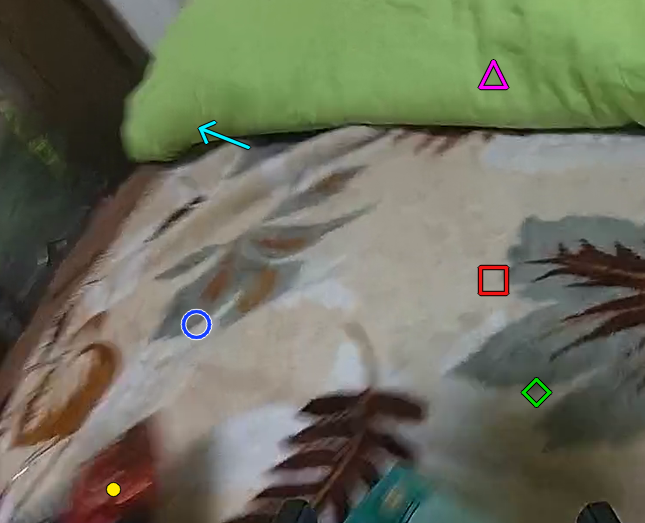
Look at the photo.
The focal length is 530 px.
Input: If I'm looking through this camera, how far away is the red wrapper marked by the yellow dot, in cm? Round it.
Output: Around 17 centimeters.
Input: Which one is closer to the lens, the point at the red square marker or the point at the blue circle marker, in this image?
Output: The point at the red square marker.
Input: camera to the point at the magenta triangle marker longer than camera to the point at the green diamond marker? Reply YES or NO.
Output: YES.
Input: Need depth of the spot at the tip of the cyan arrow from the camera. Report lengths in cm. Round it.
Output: Around 48 centimeters.
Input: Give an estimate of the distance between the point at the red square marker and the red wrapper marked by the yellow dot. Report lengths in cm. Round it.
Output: Around 17 centimeters.
